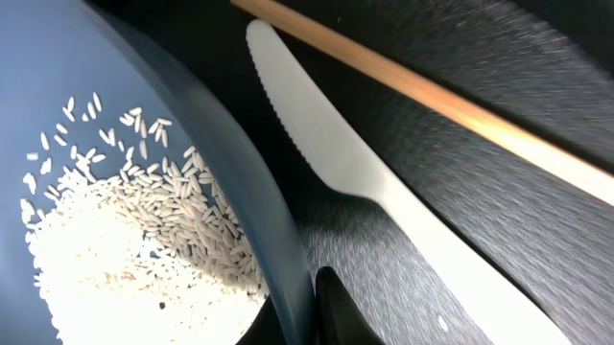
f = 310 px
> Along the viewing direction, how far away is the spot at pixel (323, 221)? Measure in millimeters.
The spot at pixel (323, 221) sits about 133 mm away.
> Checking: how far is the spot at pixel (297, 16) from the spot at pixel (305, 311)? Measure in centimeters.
Around 10.3 cm.
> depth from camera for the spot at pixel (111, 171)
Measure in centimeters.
It's 13.8 cm away.
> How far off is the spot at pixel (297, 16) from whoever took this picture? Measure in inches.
Roughly 4.6 in.
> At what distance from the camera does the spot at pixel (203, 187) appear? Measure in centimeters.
Somewhere near 12.9 cm.
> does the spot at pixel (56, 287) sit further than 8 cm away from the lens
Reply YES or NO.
YES.
